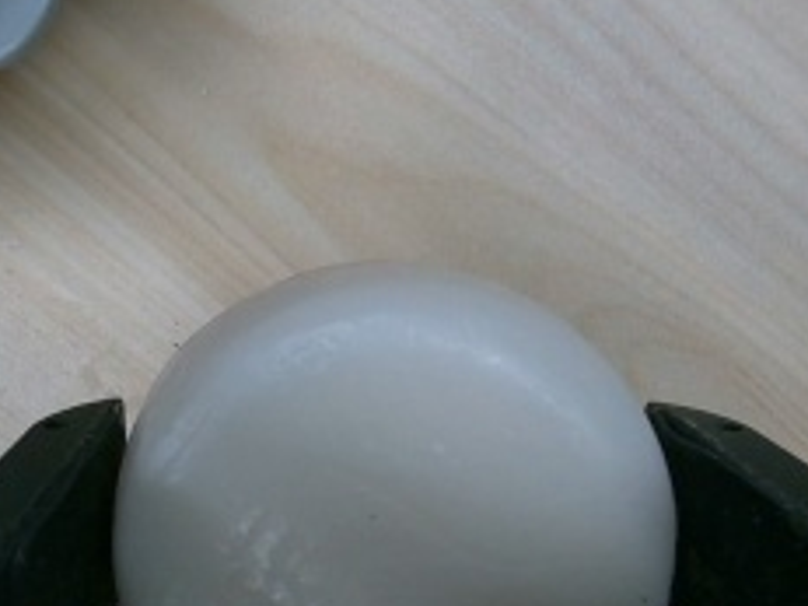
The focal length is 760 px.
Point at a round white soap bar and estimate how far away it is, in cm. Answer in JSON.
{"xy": [393, 544], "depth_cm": 7.9}
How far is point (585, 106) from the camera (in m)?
0.152
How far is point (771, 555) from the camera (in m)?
0.073
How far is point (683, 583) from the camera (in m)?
0.087
